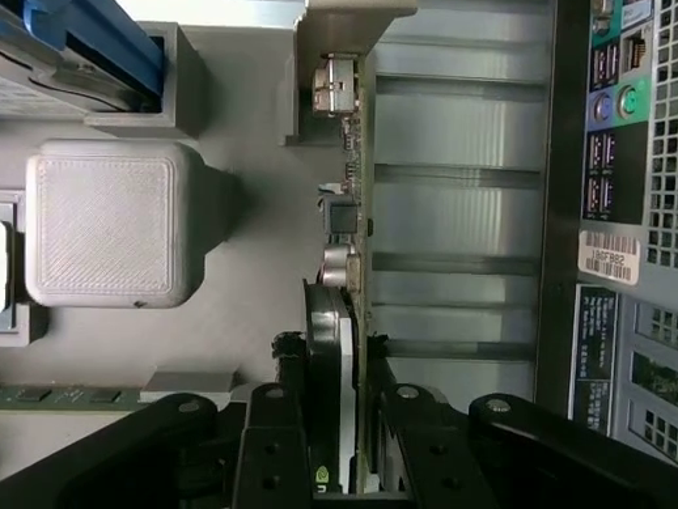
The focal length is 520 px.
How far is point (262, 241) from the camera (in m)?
0.23
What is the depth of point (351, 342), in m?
0.13
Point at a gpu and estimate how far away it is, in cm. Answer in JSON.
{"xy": [347, 223], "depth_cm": 14.6}
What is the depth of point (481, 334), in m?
0.23
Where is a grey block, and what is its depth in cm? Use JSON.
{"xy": [115, 220], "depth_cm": 8.4}
